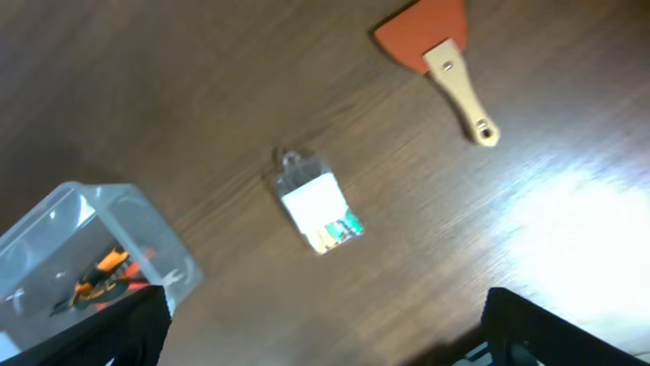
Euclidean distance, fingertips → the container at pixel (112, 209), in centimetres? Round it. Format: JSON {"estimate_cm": 35}
